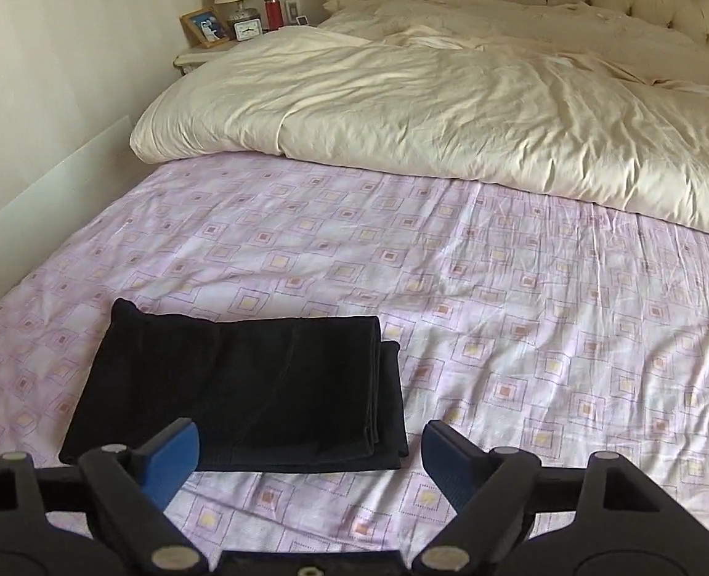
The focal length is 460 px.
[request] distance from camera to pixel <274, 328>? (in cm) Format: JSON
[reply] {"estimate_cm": 45.3}
